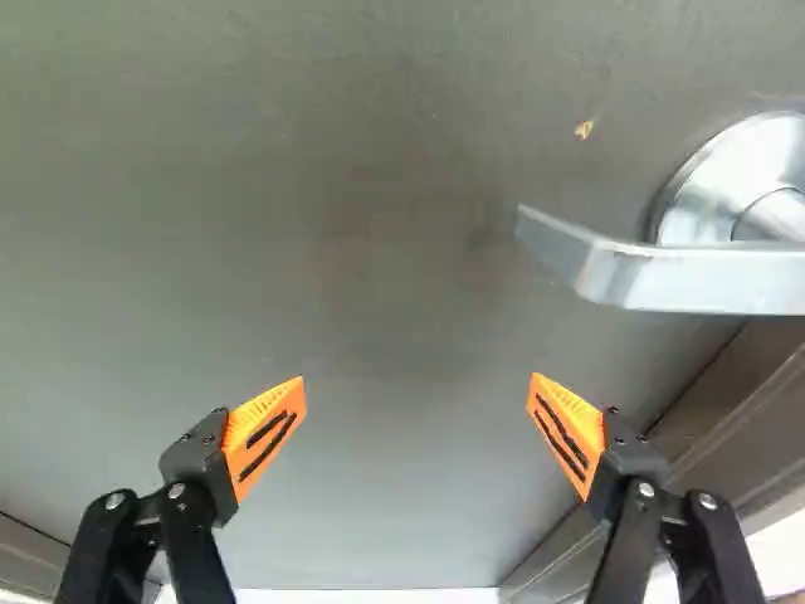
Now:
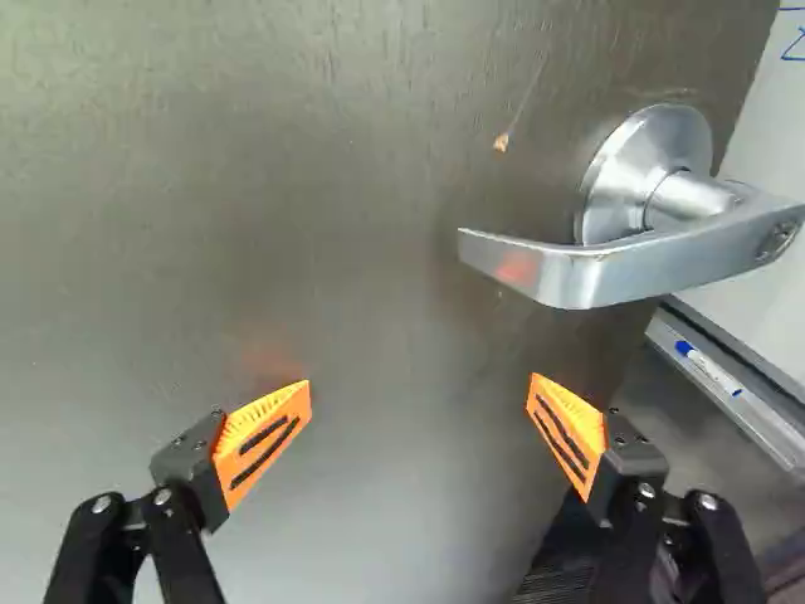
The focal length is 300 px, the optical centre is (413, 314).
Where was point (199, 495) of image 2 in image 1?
on the gripper
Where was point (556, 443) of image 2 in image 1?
on the gripper
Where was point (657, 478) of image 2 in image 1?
on the gripper
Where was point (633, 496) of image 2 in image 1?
on the gripper
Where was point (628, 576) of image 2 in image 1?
on the gripper
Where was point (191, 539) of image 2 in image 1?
on the gripper
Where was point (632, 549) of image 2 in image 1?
on the gripper
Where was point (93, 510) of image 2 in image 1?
on the gripper
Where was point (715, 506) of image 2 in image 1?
on the gripper
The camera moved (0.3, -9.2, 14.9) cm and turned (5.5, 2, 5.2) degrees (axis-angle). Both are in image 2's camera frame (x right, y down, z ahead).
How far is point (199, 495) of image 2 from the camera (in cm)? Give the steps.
Match in image 1: it moves with the camera, so can't triangulate
Depth ≈ 10.4 cm
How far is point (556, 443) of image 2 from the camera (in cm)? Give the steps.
Match in image 1: it moves with the camera, so can't triangulate
Depth ≈ 14.9 cm
